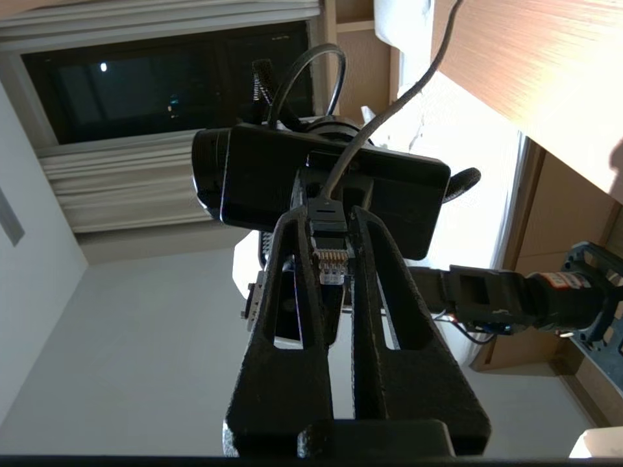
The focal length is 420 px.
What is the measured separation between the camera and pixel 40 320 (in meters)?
2.173

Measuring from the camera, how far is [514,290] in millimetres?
628

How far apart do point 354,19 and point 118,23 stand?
4.036ft

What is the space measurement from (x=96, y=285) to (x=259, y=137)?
8.848 feet

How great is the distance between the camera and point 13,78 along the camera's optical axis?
219.3 centimetres

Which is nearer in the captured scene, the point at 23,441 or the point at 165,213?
the point at 23,441

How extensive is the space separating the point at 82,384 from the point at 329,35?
210.3cm

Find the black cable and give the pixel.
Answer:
(390,109)

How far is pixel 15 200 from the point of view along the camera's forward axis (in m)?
2.103

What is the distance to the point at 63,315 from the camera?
234.3 cm

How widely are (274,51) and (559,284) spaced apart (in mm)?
2182

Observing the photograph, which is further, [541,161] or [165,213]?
[165,213]

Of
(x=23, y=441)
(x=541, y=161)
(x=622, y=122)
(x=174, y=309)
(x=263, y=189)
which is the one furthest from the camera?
(x=174, y=309)

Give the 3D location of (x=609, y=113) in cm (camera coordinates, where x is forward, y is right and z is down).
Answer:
(55.8, 38.3, -15.5)

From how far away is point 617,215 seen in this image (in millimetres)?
1482

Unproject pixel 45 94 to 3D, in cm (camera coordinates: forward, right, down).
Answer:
(234.0, -152.0, -79.4)

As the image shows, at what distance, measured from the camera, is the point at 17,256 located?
2.062 meters

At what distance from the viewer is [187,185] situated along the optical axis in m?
2.611
